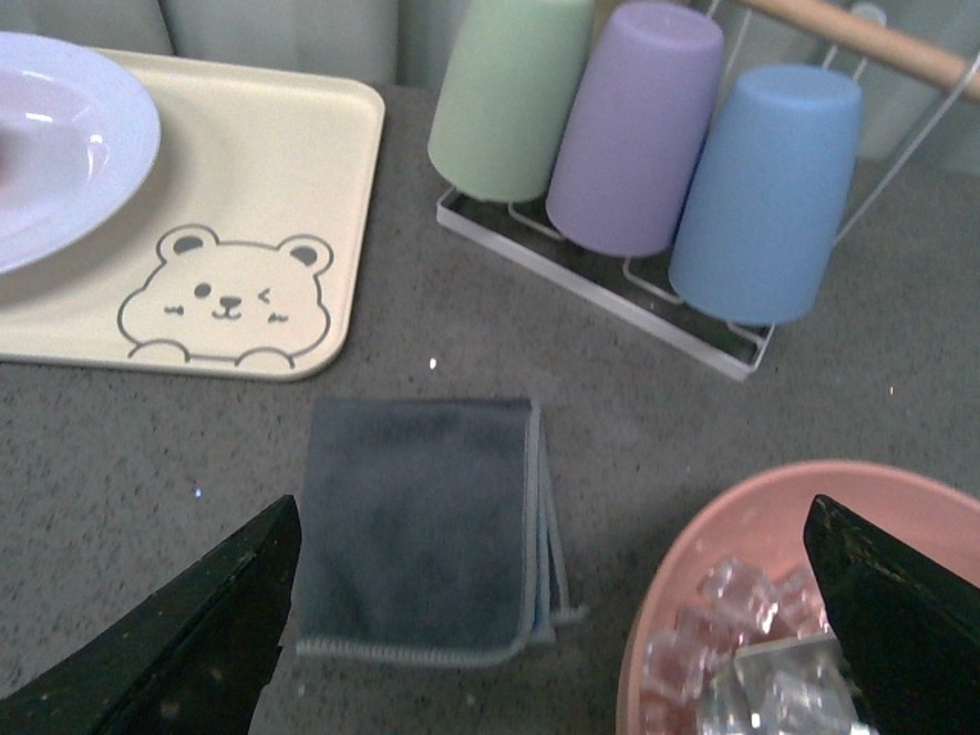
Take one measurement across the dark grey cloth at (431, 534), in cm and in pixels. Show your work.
True size ≈ 12.6 cm
Edge pixels: (431, 663), (433, 401)
Size in pixels = √((433 - 431)² + (663 - 401)²) = 262 px
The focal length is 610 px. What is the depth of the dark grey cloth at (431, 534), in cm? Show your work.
Distance = focal length · true size / size in pixels = 610 · 12.6 / 262 = 29.3 cm
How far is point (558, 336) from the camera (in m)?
0.376
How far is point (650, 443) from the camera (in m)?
0.342
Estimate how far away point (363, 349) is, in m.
0.353
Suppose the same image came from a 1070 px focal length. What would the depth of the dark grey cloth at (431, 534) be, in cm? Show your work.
Distance = focal length · true size / size in pixels = 1070 · 12.6 / 262 = 51.5 cm
